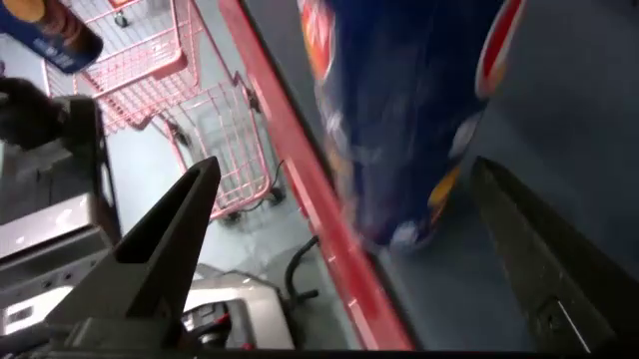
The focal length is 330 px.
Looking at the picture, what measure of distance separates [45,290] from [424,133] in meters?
0.47

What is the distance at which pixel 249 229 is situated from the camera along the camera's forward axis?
4.133 feet

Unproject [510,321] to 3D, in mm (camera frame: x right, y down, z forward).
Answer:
(108, 81, 188)

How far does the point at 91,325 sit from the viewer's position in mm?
62

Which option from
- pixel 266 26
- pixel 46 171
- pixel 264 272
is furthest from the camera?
pixel 264 272

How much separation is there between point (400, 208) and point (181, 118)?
5.181 ft

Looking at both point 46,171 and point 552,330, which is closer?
point 552,330

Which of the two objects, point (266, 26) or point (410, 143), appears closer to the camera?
point (410, 143)

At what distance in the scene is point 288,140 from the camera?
28.9cm

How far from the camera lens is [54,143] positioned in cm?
45.7

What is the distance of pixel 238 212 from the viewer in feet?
4.24

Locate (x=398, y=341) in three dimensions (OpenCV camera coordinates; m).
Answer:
(0.045, 0.093, 0.191)

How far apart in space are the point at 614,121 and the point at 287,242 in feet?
3.51

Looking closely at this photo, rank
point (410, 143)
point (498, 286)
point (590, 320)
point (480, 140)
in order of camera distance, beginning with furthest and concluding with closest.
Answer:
point (480, 140)
point (498, 286)
point (410, 143)
point (590, 320)

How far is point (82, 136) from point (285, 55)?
1.128 feet

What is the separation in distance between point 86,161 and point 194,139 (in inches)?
42.39

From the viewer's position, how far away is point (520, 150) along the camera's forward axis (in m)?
0.24

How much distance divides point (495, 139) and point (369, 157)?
6.50 inches

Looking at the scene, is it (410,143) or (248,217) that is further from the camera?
(248,217)

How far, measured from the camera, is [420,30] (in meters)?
0.08

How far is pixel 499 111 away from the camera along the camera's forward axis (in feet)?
0.85

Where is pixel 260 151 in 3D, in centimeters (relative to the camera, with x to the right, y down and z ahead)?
(-25.1, -12.2, 136.5)

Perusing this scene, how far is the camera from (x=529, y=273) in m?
0.09
